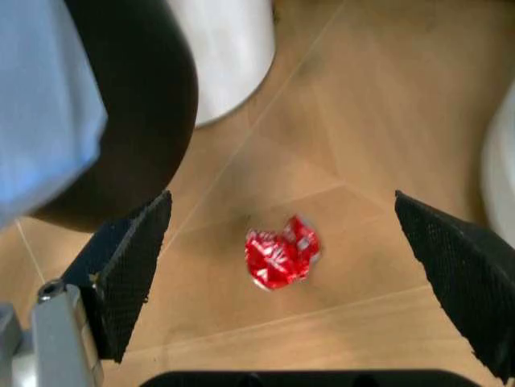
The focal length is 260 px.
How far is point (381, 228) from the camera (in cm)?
37.0
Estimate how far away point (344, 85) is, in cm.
51.9
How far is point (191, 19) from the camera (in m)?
0.434
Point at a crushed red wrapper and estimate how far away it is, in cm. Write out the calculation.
Pixel: (279, 260)
Edge pixels: (247, 264), (319, 241)
Size in the image = sqrt((319 - 247)^2 + (264 - 241)^2) = 76 px
True size ≈ 9.9 cm
Distance from the camera = focal length * true size / size in the image = 260 * 9.9 / 76 = 33.9 cm
